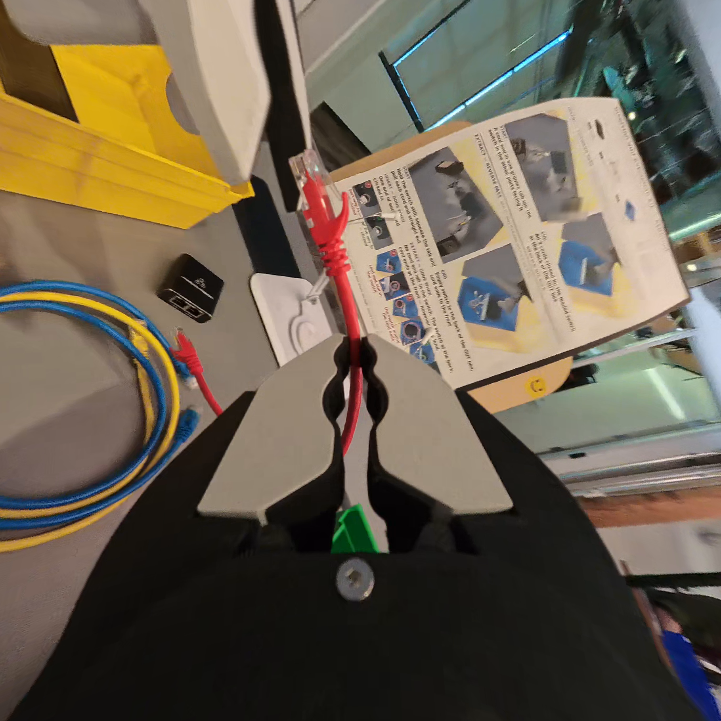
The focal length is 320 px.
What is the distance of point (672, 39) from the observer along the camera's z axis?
233.9 centimetres

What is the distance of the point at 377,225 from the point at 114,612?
0.39 meters

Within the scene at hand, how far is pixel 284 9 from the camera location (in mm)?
116

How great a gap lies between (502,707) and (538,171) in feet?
1.51

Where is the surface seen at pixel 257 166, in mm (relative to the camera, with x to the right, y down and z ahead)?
(-183, -346, 564)

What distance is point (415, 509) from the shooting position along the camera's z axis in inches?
2.67

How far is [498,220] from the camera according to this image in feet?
1.21

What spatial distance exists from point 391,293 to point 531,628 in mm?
356

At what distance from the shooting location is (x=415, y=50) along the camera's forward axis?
134.60 inches

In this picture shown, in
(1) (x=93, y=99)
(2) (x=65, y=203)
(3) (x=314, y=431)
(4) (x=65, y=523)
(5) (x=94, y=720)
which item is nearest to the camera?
(5) (x=94, y=720)

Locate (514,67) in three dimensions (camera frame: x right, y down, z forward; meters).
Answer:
(2.054, -3.912, 4.215)

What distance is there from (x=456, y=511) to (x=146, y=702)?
53 mm

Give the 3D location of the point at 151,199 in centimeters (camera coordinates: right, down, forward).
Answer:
(-20.0, -15.4, 30.3)

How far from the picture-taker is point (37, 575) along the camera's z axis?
19.8 cm

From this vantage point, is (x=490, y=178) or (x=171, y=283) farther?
(x=490, y=178)

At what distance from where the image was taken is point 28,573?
7.71 inches

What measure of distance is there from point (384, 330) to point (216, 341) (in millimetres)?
196

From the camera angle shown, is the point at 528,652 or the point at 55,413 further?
the point at 55,413

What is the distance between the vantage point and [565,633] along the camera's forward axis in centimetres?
4.5

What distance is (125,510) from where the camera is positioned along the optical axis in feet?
0.81

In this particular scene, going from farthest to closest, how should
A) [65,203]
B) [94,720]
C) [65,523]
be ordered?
[65,203], [65,523], [94,720]

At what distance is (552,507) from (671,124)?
4332mm

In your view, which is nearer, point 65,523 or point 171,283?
point 65,523
